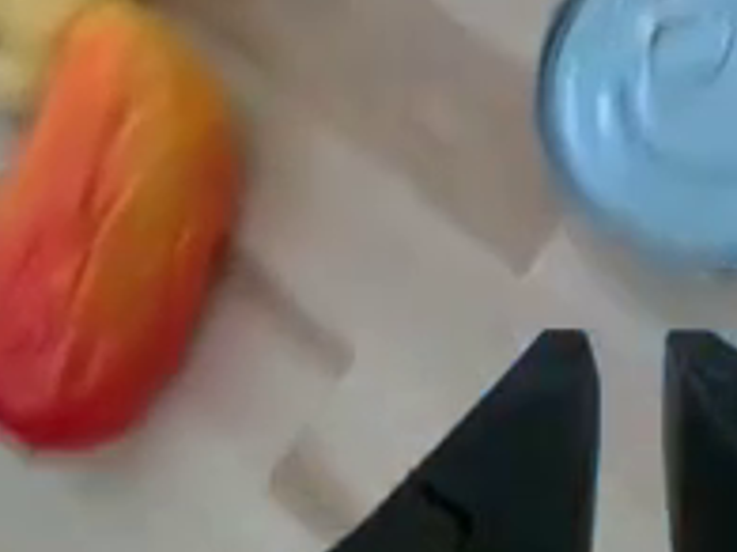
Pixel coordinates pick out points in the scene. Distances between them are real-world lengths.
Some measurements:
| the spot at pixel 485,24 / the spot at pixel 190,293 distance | 0.110 m |
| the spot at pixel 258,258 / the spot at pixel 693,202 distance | 0.135 m |
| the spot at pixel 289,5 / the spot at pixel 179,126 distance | 0.063 m |
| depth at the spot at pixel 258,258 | 0.358 m |
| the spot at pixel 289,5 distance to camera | 0.369 m |
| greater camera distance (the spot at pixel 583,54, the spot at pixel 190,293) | the spot at pixel 190,293 |
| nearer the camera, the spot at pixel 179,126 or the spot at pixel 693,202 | the spot at pixel 693,202 |
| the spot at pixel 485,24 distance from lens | 0.338 m |
